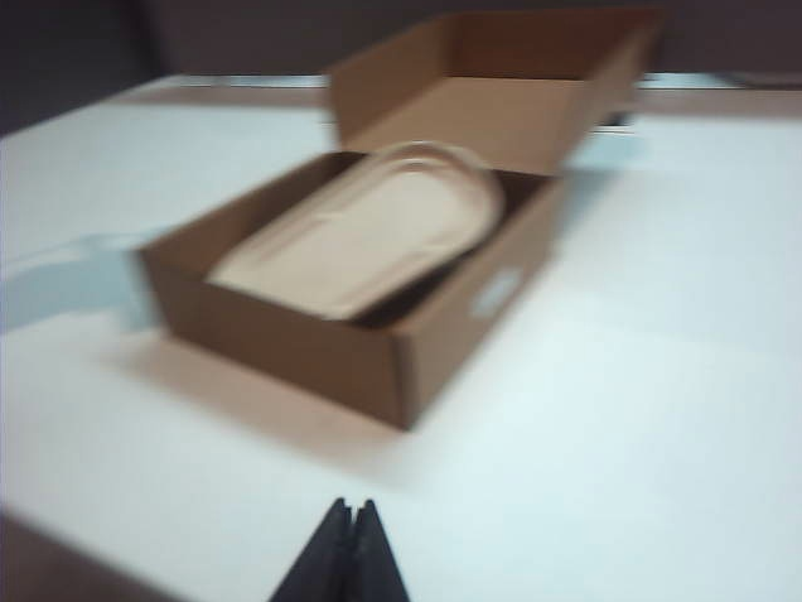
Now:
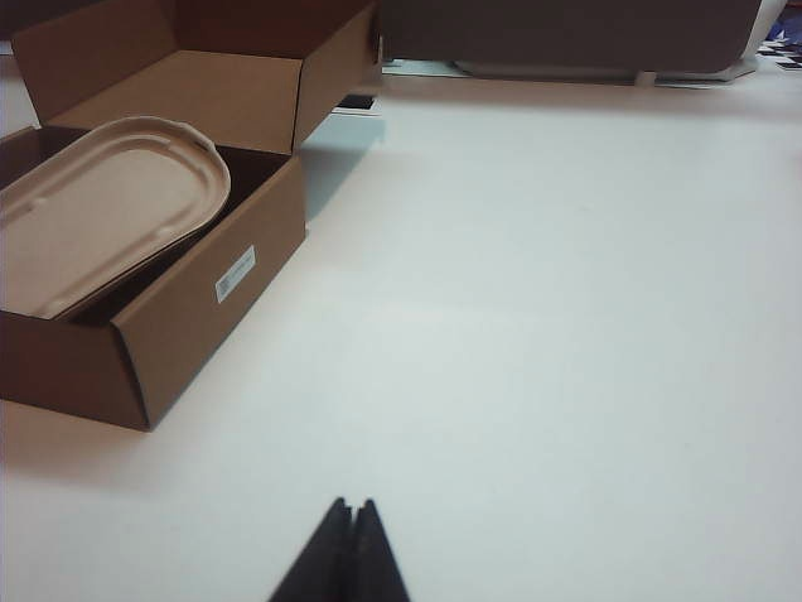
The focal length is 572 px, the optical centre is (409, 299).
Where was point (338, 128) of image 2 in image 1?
[591, 147]
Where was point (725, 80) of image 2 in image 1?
out of view
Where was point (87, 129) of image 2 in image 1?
[372, 152]
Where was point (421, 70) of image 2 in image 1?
[684, 82]
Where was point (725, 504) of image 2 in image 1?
out of view
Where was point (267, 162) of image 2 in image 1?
[529, 185]
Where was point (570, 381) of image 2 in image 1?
out of view
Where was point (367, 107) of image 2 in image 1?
[623, 125]
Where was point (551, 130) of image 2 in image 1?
out of view
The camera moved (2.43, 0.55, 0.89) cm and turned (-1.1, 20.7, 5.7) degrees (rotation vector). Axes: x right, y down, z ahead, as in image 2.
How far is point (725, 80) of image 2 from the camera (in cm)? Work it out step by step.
In image 1: out of view, so can't triangulate
Depth ~ 77.1 cm
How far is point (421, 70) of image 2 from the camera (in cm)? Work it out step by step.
In image 1: (684, 82)
Lens distortion: small
With the camera's turn undone = (684, 82) rotated by (1.1, -20.7, -5.7) degrees = (439, 75)
Parallax in x = 439 - 421 = 18 px
Pixels from centre = 439 - 409 = 30 px
Depth = (focal length * move right - pixels from centre * move ahead) / parallax = (572 * 2.43 - 30 * 0.89) / 18 = (1389.96 - 26.7) / 18 = 1363.26 / 18 = 75.7 cm
